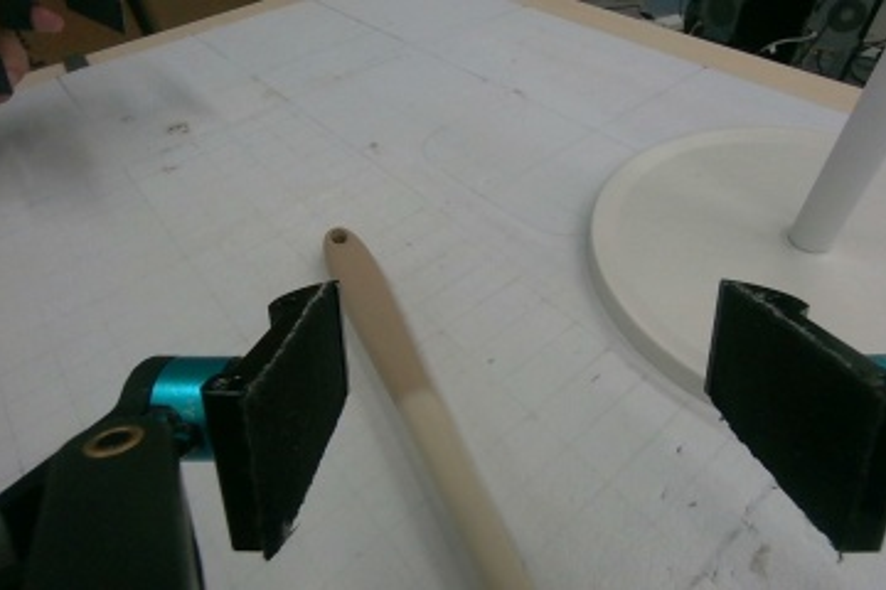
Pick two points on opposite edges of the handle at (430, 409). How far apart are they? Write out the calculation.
Physical size ≈ 1.7 cm
Edges: (405, 422), (445, 402)
Size in pixels = √((445 - 405)² + (422 - 402)²) = 45 px
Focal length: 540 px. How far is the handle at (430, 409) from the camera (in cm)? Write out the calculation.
Distance from the camera = focal length · physical size / size in pixels = 540 · 1.7 / 45 = 20.4 cm
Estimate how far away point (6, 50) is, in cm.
33.1
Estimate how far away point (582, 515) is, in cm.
18.5
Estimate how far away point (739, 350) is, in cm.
9.4
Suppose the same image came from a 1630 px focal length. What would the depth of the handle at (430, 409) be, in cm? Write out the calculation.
Distance from the camera = focal length · physical size / size in pixels = 1630 · 1.7 / 45 = 61.6 cm
